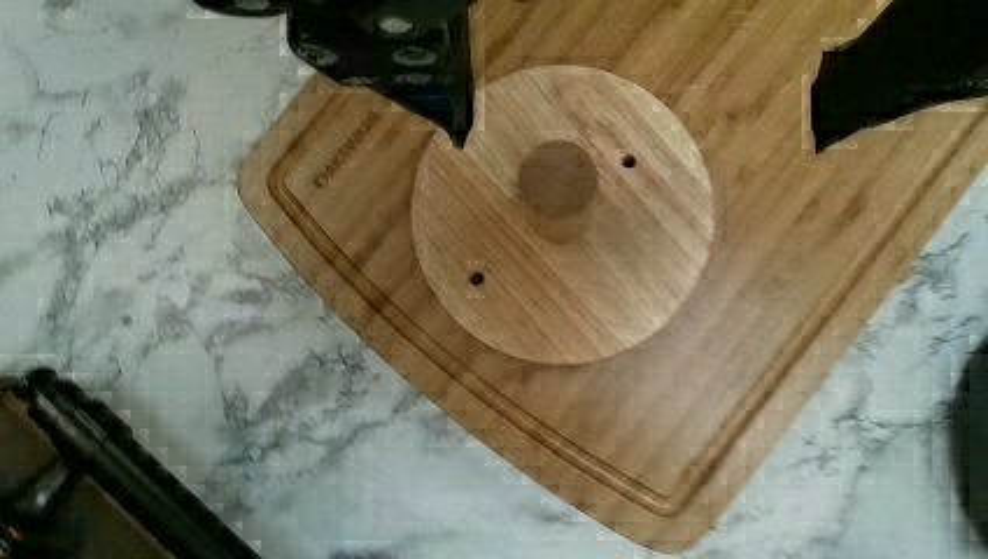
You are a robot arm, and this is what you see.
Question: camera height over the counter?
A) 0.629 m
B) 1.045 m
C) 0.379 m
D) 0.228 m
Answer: C

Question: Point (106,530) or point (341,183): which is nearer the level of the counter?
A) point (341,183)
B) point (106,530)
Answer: A

